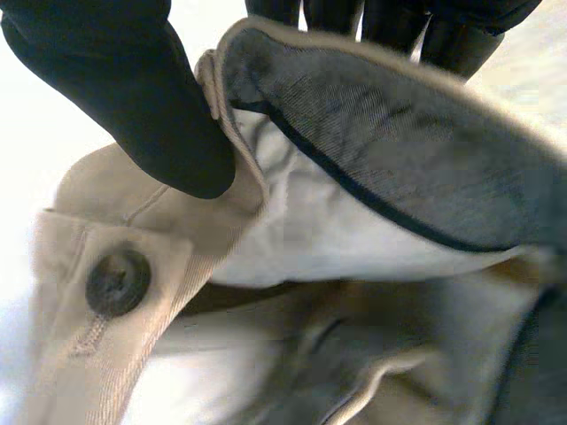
Depth to point (548, 78), please.
[a] 131 cm
[b] 268 cm
[c] 31 cm
[d] 64 cm
Answer:
d
